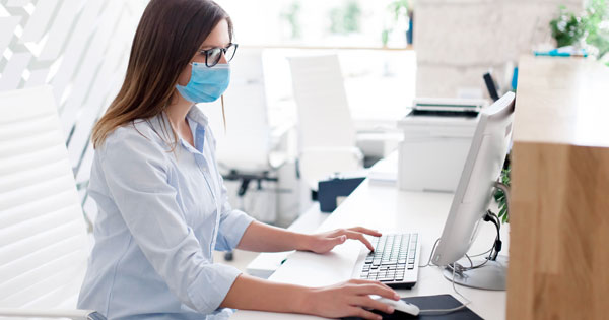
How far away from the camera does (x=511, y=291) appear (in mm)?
892

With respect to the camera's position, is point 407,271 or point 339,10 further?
point 339,10

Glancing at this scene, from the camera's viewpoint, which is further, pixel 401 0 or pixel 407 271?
pixel 401 0

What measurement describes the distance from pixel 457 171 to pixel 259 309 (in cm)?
112

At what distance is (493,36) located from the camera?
12.1 feet

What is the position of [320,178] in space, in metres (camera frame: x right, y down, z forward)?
(0.09, 0.11, 3.72)

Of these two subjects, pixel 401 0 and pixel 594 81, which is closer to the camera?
pixel 594 81

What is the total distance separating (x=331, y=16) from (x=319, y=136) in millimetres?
1464

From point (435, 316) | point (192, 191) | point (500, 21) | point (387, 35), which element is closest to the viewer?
point (435, 316)

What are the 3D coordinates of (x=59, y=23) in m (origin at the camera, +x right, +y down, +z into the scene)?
(-0.91, -0.51, 2.37)

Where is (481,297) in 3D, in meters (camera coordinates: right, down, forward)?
(0.38, 0.29, 1.36)

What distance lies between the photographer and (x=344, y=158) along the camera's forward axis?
3.76m

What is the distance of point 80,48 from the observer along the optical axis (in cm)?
252

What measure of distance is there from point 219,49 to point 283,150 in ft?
8.83

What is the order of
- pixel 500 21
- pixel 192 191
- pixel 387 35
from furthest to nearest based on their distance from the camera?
pixel 387 35
pixel 500 21
pixel 192 191

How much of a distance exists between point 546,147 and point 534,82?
0.69 metres

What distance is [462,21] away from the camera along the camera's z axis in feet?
12.1

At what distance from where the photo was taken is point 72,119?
100.0 inches

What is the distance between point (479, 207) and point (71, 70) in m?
1.76

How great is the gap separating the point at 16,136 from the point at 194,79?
492 mm

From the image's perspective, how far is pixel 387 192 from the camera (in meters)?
2.26

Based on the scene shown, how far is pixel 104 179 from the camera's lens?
4.61 feet

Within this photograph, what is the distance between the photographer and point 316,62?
384 centimetres
